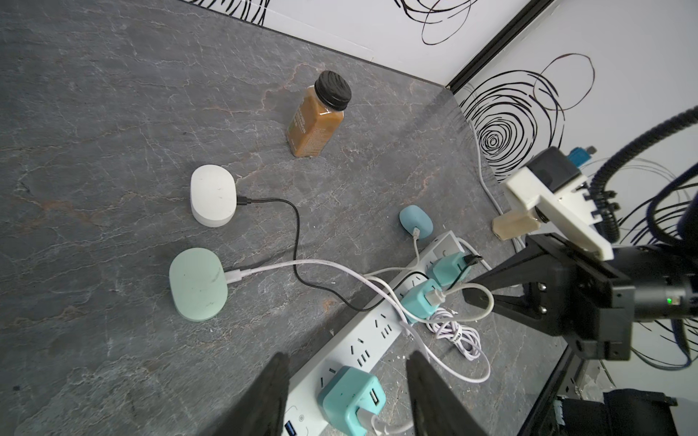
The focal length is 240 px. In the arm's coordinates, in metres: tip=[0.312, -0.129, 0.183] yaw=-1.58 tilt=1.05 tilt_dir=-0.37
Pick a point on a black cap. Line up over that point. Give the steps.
Black cap: pixel (333, 90)
Spot straight below the gripper: (247, 358)
Gap right in the picture: about 0.026 m
Gap up in the picture: about 0.249 m
Picture right, in the arm's axes = (cos(yaw), sin(yaw)) = (cos(-1.58), sin(-1.58)) = (-0.009, -1.000)
Picture up, in the arm's axes = (-sin(yaw), cos(yaw)) = (1.000, -0.009)
Move = gap right * picture right + gap up * picture up = 0.026 * (-0.009, -1.000) + 0.249 * (1.000, -0.009) = (0.249, -0.028) m
Goal = tip + move = (0.312, -0.129) + (0.249, -0.028) = (0.561, -0.157) m
Distance to move = sqrt(0.249^2 + (-0.028)^2) = 0.251 m
Lined up to begin with (within 0.02 m)? 0.251 >= 0.02, so no
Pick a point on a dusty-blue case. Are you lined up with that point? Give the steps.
Dusty-blue case: pixel (416, 222)
Spot straight below the gripper: (247, 358)
Gap right in the picture: about 0.229 m
Gap up in the picture: about 0.185 m
Picture right, in the arm's axes = (cos(yaw), sin(yaw)) = (cos(-1.58), sin(-1.58)) = (-0.009, -1.000)
Picture up, in the arm's axes = (-sin(yaw), cos(yaw)) = (1.000, -0.009)
Move = gap right * picture right + gap up * picture up = 0.229 * (-0.009, -1.000) + 0.185 * (1.000, -0.009) = (0.183, -0.231) m
Goal = tip + move = (0.312, -0.129) + (0.183, -0.231) = (0.495, -0.360) m
Distance to move = sqrt(0.183^2 + (-0.231)^2) = 0.295 m
Lined up (within 0.02 m)? 0.295 >= 0.02, so no
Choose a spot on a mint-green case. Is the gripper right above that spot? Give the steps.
Mint-green case: pixel (197, 283)
Spot straight below the gripper: (247, 358)
Gap right in the picture: about -0.055 m
Gap up in the picture: about 0.052 m
Picture right, in the arm's axes = (cos(yaw), sin(yaw)) = (cos(-1.58), sin(-1.58)) = (-0.009, -1.000)
Picture up, in the arm's axes = (-sin(yaw), cos(yaw)) = (1.000, -0.009)
Move = gap right * picture right + gap up * picture up = -0.055 * (-0.009, -1.000) + 0.052 * (1.000, -0.009) = (0.052, 0.055) m
Goal = tip + move = (0.312, -0.129) + (0.052, 0.055) = (0.364, -0.074) m
Distance to move = sqrt(0.052^2 + 0.055^2) = 0.076 m
Lined up (within 0.02 m)? 0.076 >= 0.02, so no
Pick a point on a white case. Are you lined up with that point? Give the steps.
White case: pixel (212, 194)
Spot straight below the gripper: (247, 358)
Gap right in the picture: about -0.062 m
Gap up in the picture: about 0.133 m
Picture right, in the arm's axes = (cos(yaw), sin(yaw)) = (cos(-1.58), sin(-1.58)) = (-0.009, -1.000)
Picture up, in the arm's axes = (-sin(yaw), cos(yaw)) = (1.000, -0.009)
Move = gap right * picture right + gap up * picture up = -0.062 * (-0.009, -1.000) + 0.133 * (1.000, -0.009) = (0.134, 0.061) m
Goal = tip + move = (0.312, -0.129) + (0.134, 0.061) = (0.446, -0.068) m
Distance to move = sqrt(0.134^2 + 0.061^2) = 0.147 m
Lined up (within 0.02 m)? 0.147 >= 0.02, so no
